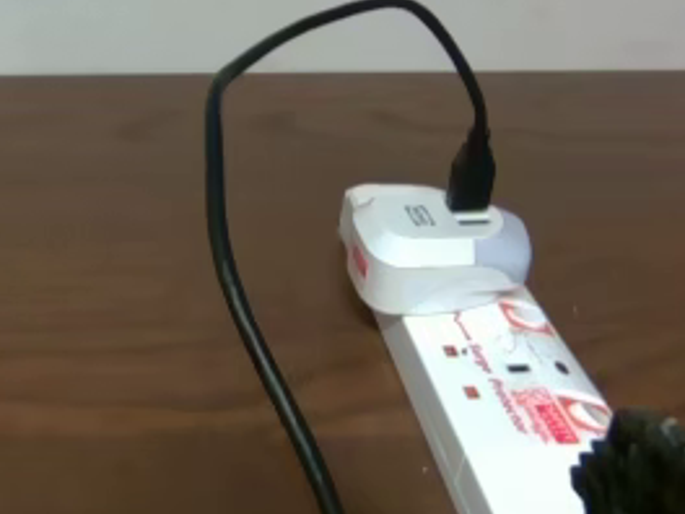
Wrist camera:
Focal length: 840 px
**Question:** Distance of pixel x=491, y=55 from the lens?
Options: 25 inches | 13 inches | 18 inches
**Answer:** 25 inches

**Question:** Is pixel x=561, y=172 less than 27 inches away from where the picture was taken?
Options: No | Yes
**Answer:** Yes

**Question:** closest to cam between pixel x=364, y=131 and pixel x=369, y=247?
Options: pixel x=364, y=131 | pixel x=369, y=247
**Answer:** pixel x=369, y=247

